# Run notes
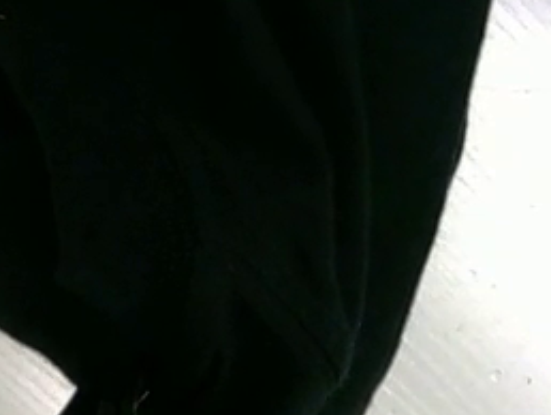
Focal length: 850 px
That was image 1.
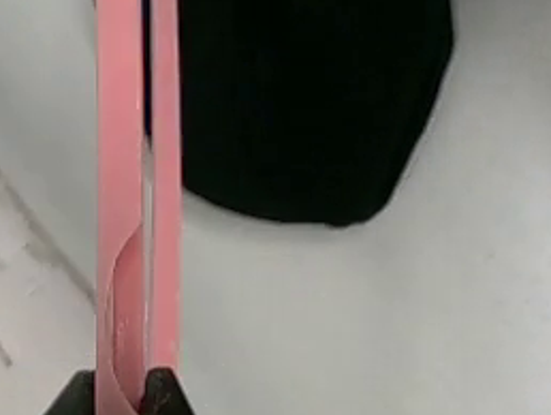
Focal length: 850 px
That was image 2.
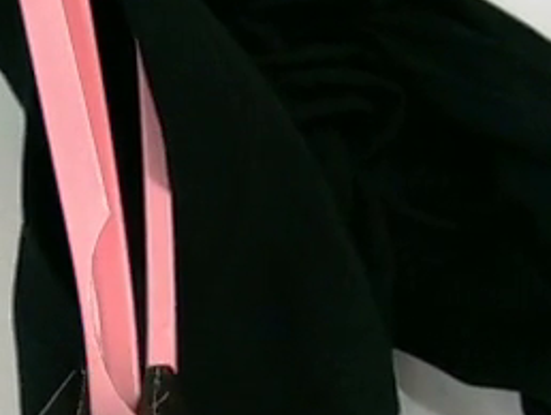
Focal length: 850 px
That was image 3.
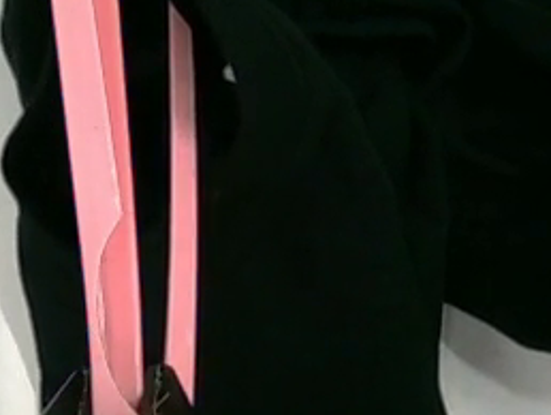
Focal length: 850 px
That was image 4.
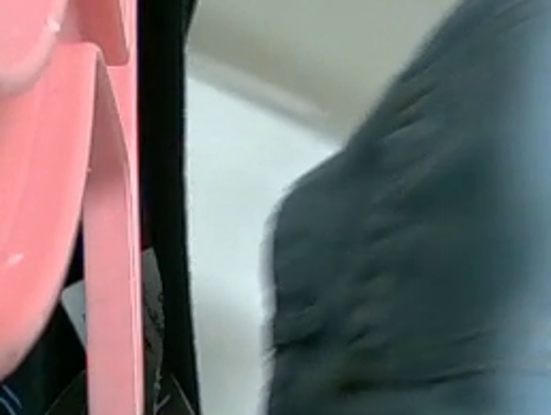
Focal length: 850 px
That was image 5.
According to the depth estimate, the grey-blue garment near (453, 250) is 274 millimetres from the camera.
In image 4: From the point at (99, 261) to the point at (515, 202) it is 242 millimetres.
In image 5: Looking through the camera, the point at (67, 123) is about 97 millimetres away.
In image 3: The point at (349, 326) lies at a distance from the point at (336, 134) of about 106 millimetres.
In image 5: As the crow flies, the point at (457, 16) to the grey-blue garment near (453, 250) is 97 millimetres.
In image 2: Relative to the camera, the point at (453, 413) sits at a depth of 384 millimetres.
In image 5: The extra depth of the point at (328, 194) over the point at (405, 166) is 61 millimetres.
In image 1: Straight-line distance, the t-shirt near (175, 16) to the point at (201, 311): 67 millimetres.
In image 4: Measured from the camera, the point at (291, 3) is 334 millimetres away.
